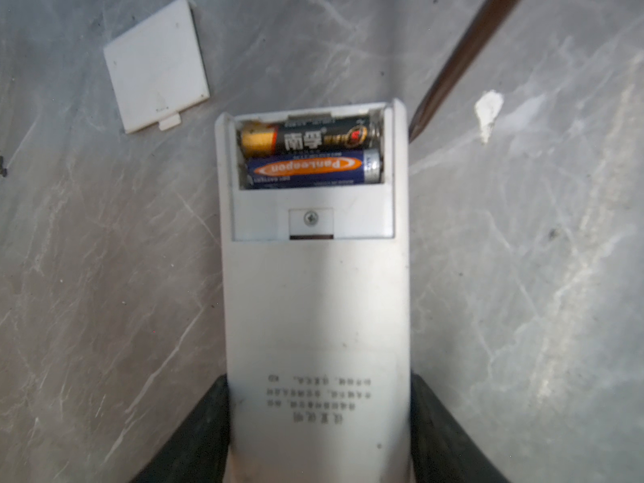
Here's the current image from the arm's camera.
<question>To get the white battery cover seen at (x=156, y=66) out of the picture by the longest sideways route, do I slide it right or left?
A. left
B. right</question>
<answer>B</answer>
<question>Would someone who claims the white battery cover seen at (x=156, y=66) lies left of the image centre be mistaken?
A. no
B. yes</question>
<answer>A</answer>
